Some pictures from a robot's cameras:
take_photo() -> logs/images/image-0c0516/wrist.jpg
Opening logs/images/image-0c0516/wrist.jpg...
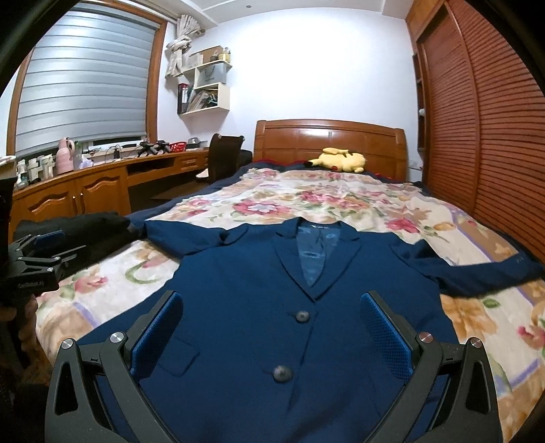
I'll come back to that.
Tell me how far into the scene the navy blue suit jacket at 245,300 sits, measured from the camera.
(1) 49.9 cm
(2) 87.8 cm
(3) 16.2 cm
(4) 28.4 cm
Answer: 4
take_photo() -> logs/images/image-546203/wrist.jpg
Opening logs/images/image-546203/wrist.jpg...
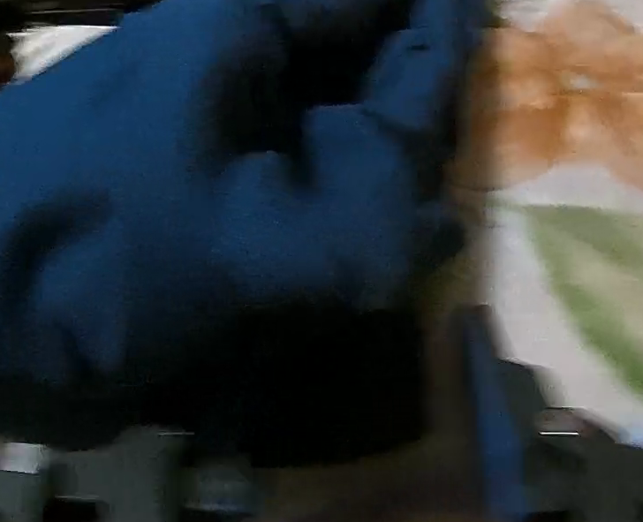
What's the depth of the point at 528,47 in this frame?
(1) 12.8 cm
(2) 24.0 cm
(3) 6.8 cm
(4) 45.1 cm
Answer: 2
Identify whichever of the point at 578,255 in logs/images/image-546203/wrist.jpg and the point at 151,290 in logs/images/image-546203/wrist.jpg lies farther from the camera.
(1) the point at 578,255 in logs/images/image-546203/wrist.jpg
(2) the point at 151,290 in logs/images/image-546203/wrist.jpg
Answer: 1
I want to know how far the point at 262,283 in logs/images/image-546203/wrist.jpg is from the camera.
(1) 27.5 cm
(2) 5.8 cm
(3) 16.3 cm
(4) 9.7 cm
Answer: 4
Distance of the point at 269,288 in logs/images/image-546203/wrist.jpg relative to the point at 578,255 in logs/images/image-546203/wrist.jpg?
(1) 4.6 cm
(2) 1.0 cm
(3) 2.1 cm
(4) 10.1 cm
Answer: 4
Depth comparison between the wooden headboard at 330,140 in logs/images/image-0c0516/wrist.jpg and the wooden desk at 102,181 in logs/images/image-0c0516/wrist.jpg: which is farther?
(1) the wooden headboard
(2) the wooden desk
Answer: 1
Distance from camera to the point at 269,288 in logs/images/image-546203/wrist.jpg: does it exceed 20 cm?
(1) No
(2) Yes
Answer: 1
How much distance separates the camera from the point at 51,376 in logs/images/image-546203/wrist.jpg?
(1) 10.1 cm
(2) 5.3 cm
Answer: 1
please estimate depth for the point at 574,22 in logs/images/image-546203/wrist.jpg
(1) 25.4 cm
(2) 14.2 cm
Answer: 1
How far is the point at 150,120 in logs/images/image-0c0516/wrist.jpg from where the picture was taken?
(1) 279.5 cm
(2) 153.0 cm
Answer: 2
